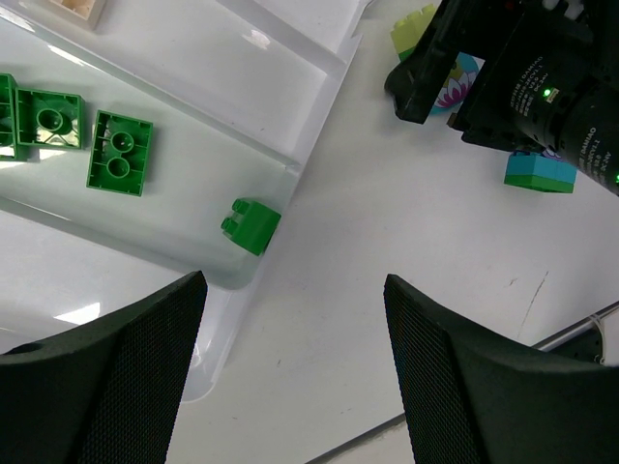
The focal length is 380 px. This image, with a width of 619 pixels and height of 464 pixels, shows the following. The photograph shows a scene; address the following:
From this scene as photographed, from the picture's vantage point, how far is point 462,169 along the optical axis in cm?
37.0

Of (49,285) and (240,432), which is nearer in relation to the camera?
(49,285)

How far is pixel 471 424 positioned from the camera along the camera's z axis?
7.3 cm

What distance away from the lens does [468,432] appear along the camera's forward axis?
2.93 inches

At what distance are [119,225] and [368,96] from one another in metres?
0.222

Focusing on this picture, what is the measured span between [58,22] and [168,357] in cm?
23.1

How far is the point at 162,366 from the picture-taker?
0.107m

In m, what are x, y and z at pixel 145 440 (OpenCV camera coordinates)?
(-0.042, 0.053, 0.097)

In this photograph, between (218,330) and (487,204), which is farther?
(487,204)

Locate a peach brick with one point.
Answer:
[77, 6]

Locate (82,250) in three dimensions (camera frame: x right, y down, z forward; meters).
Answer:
(-0.153, 0.011, 0.254)

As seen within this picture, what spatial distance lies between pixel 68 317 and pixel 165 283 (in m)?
0.067

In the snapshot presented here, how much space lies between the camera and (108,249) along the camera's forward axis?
0.852ft

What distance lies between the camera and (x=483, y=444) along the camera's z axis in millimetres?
70

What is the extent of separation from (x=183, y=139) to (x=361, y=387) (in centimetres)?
27.3

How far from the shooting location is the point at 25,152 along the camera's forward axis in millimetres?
229

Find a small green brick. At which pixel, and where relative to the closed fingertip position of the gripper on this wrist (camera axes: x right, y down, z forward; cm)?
(250, 225), offset (-3.3, -2.4, 10.6)

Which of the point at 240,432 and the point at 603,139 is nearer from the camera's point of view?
the point at 603,139

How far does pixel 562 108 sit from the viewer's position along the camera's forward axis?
193 mm

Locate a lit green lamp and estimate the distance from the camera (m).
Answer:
(546, 94), 0.202 m
